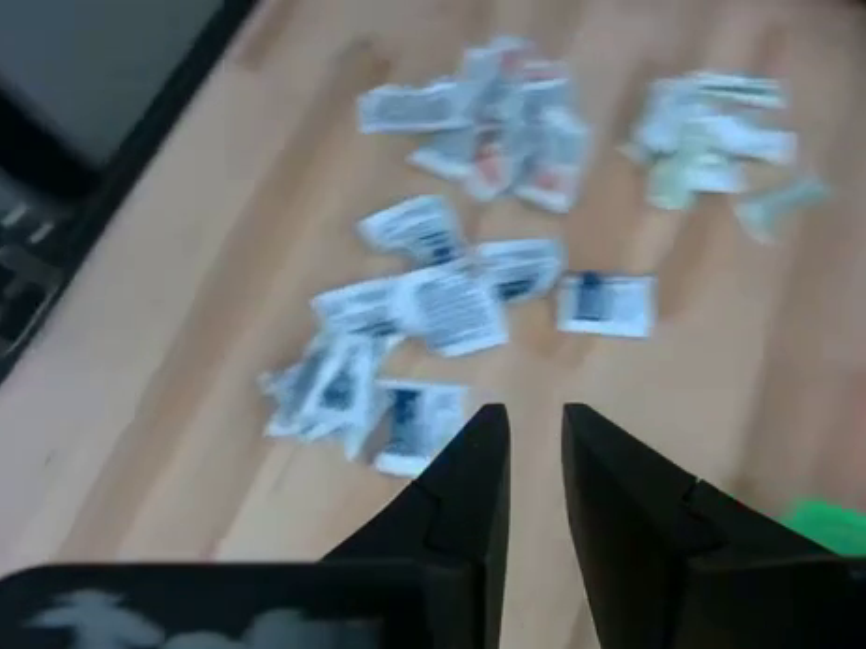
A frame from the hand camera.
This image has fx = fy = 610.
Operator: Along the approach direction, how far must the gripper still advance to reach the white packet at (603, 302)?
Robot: 23.4 centimeters
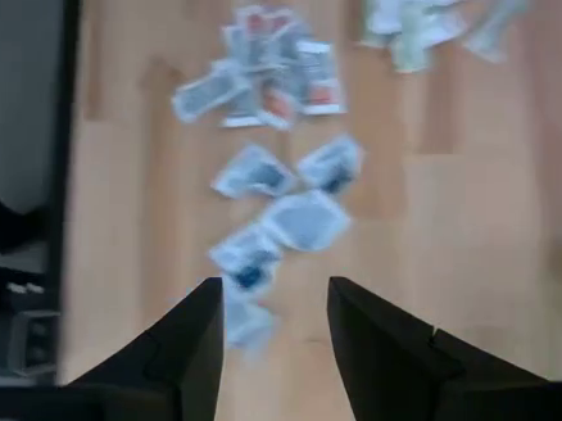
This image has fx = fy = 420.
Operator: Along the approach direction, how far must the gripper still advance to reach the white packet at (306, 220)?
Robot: 20.5 centimeters
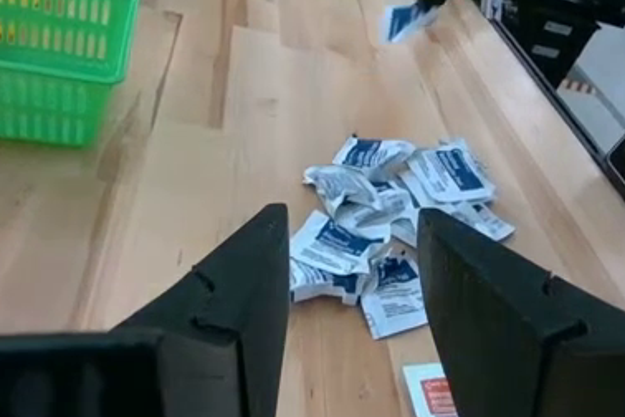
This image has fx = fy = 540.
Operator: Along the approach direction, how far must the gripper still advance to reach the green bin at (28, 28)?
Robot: 26.3 centimeters
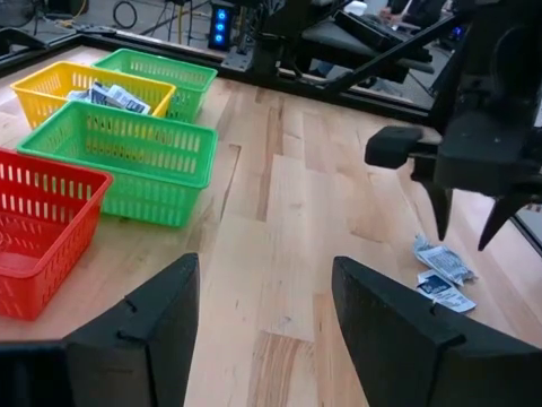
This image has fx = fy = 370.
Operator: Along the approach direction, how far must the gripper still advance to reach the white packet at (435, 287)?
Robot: 20.4 centimeters
